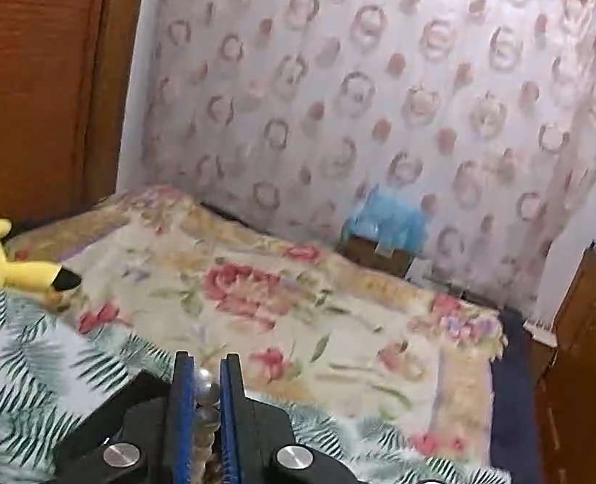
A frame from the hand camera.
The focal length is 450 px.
Question: does point column 258, row 252 sit closer to the lens than point column 367, row 24 does
A. No B. Yes
Answer: B. Yes

Question: From this vantage point, how far off is point column 36, row 152?
A. 3.8 feet B. 7.6 feet
Answer: A. 3.8 feet

Question: How far back from the lens is point column 304, row 103?
A. 13.7 feet B. 6.8 feet
Answer: B. 6.8 feet

Question: What's the spatial distance between point column 367, row 24 and point column 539, row 18?
A. 5.6 feet B. 1.3 feet C. 2.7 feet
Answer: C. 2.7 feet

Question: Checking: how far is point column 539, row 18 from my camera right now?
A. 2.8 feet B. 5.3 feet
Answer: B. 5.3 feet

Question: Check whether the distance from the camera to point column 86, row 205 exceeds 8 feet.
A. Yes B. No
Answer: B. No

Question: What depth would a depth sensor at the camera report for point column 370, row 278?
A. 4.7 feet B. 2.2 feet C. 1.5 feet D. 3.3 feet
Answer: A. 4.7 feet

